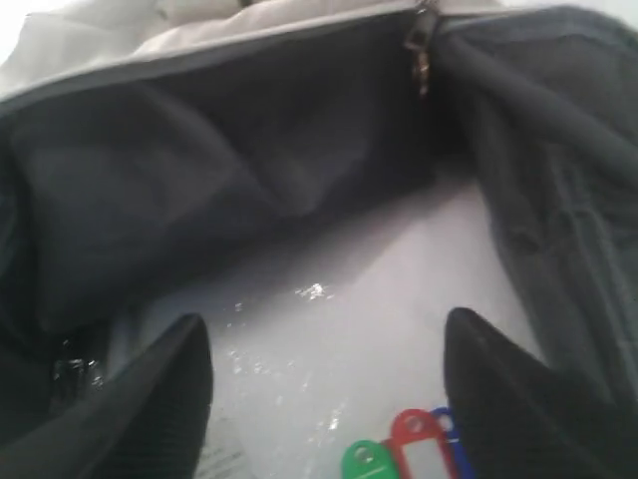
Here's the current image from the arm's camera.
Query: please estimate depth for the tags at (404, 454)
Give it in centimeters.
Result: ~20.9 cm
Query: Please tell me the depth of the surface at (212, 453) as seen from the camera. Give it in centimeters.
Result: ~22.2 cm
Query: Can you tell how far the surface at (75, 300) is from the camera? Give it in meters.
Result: ~0.223 m
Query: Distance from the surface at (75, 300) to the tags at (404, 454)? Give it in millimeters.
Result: ~159 mm
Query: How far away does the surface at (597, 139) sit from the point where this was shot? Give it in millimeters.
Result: ~198 mm
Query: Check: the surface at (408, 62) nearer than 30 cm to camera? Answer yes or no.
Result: Yes
